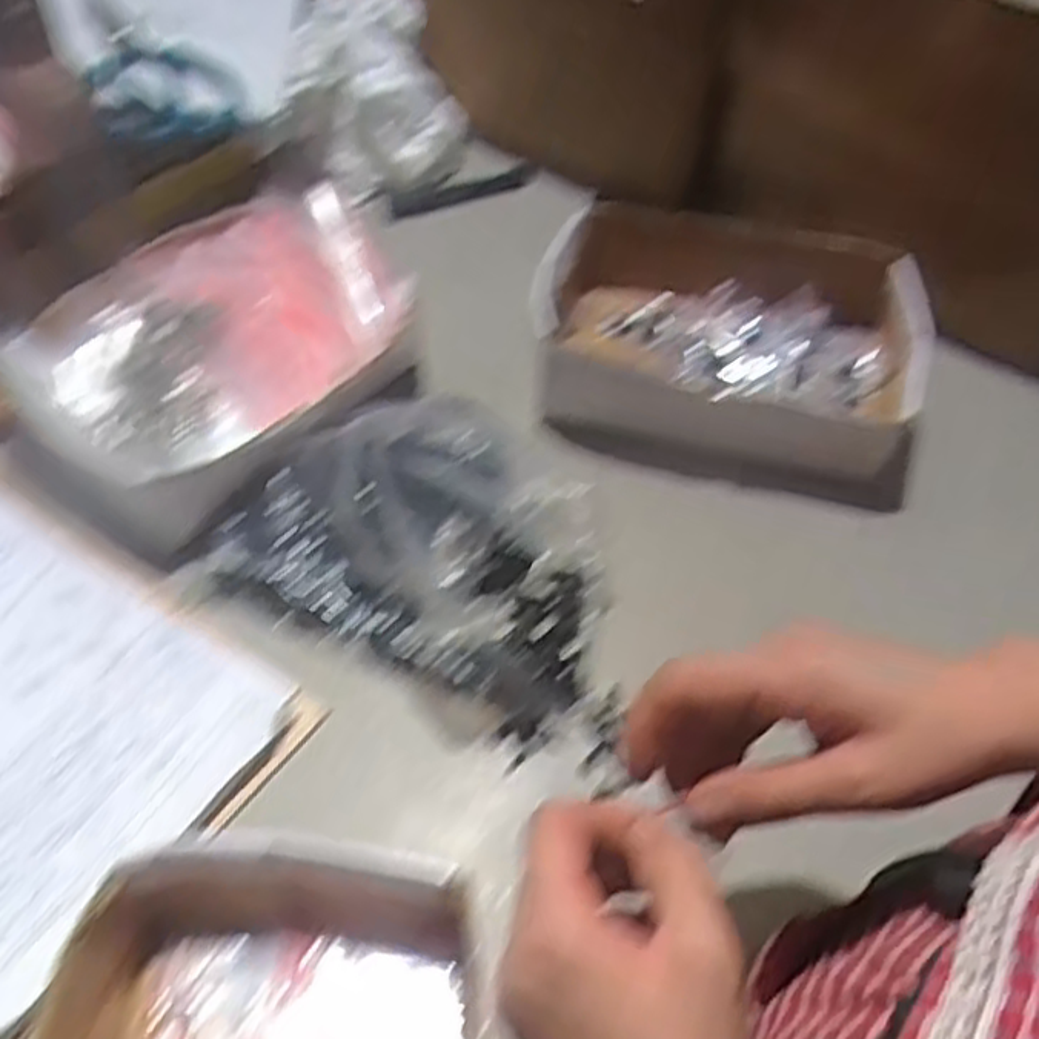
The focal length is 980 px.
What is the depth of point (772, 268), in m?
0.65
